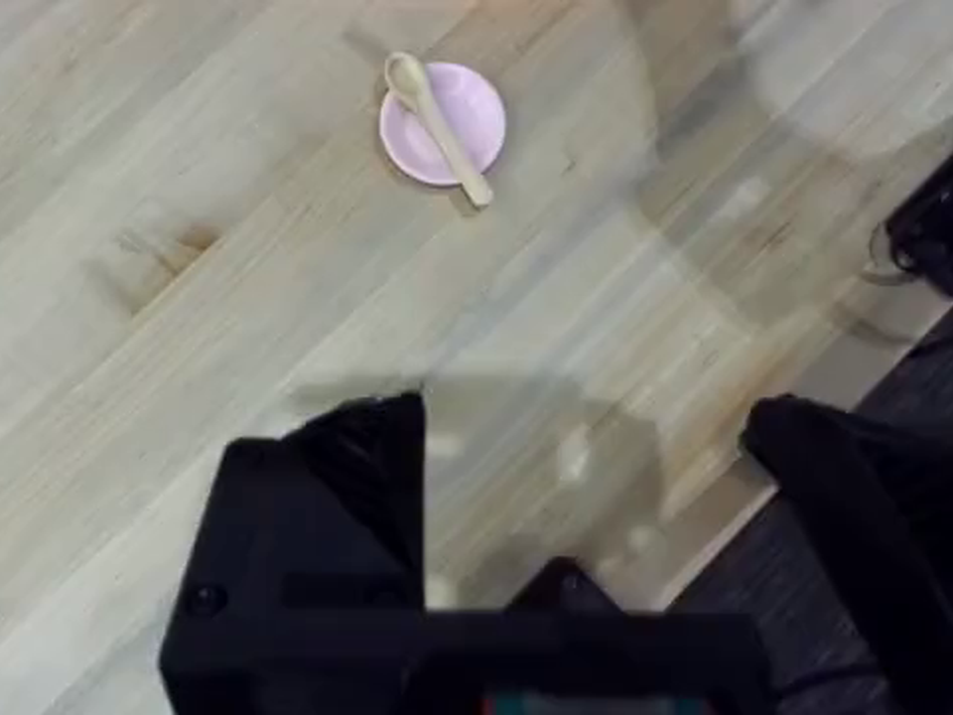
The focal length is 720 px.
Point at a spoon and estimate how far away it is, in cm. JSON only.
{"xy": [408, 82], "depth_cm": 45.3}
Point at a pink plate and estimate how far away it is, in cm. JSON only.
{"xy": [465, 96], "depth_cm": 45.9}
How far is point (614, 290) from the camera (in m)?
0.461
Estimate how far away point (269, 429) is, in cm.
44.3
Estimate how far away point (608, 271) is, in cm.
46.2
